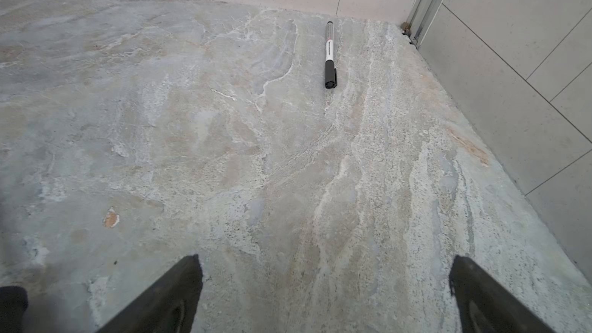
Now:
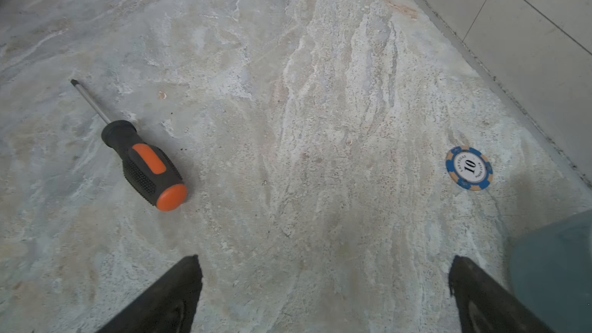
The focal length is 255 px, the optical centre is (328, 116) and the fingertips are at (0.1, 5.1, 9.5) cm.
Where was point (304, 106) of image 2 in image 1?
[342, 295]
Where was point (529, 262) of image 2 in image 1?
out of view
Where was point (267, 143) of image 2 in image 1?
out of view
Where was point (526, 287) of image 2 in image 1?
out of view
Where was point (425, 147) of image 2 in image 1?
out of view
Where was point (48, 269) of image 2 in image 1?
out of view
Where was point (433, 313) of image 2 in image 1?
out of view
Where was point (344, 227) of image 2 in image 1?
out of view
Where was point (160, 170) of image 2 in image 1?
out of view
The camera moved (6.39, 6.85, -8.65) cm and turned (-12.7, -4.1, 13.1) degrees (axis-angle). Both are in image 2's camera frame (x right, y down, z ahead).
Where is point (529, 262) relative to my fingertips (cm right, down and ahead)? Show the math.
Match in image 1: out of view, so can't triangulate
Depth by eye ≈ 16.2 cm
Right of the camera ≈ 12.9 cm
Down from the camera ≈ 8.7 cm
From the fingertips = (right, down, depth) - fingertips = (12.9, 8.7, 16.2) - (0.1, 5.1, 9.5) = (12.8, 3.6, 6.7) cm
Would the fingertips close on that exact spot? no
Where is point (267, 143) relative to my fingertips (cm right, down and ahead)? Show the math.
Match in image 1: out of view, so can't triangulate
Depth by eye ≈ 23.2 cm
Right of the camera ≈ -5.6 cm
Down from the camera ≈ 2.2 cm
From the fingertips = (right, down, depth) - fingertips = (-5.6, 2.2, 23.2) - (0.1, 5.1, 9.5) = (-5.7, -2.9, 13.7) cm
Would the fingertips close on that exact spot? no
